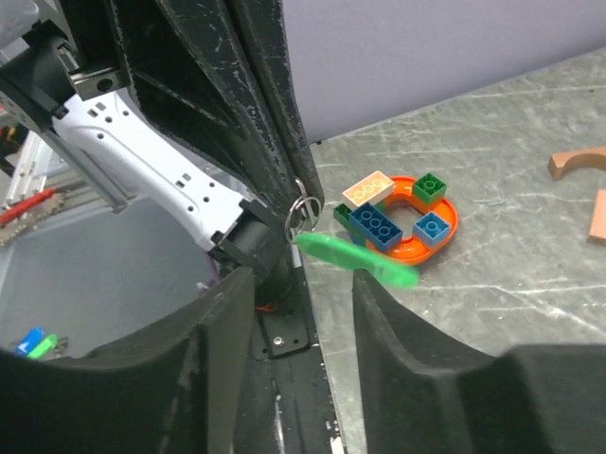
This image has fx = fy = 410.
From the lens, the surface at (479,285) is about 48.3 cm away.
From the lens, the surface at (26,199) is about 82.2 cm away.
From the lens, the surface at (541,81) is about 65.6 cm away.
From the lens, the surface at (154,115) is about 16.3 cm away.
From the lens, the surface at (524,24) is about 64.9 cm away.
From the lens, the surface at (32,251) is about 73.2 cm away.
